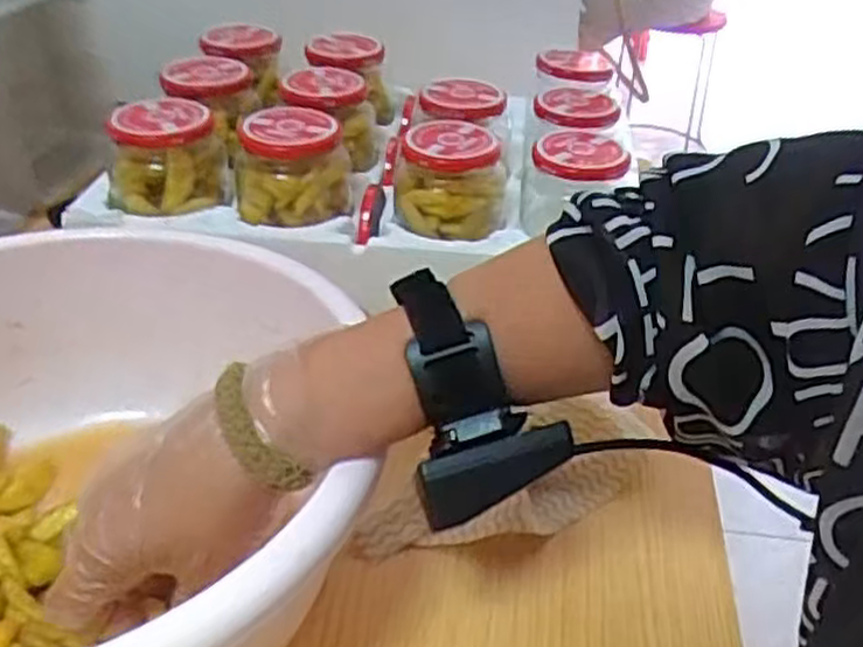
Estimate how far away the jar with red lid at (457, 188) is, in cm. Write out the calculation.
Edges: (450, 120), (450, 240)
Actual size ≈ 8.9 cm
Size in the image = 240 - 120 = 120 px
Focal length ≈ 860 px
Distance from the camera = focal length * actual size / size in the image = 860 * 8.9 / 120 = 63.8 cm
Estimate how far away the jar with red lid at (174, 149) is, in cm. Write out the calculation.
Edges: (110, 164), (227, 164)
Actual size ≈ 8.5 cm
Size in the image = 227 - 110 = 117 px
Distance from the camera = focal length * actual size / size in the image = 860 * 8.5 / 117 = 62.5 cm
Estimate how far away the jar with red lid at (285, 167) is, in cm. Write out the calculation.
Edges: (291, 106), (291, 228)
Actual size ≈ 8.9 cm
Size in the image = 228 - 106 = 122 px
Distance from the camera = focal length * actual size / size in the image = 860 * 8.9 / 122 = 62.7 cm
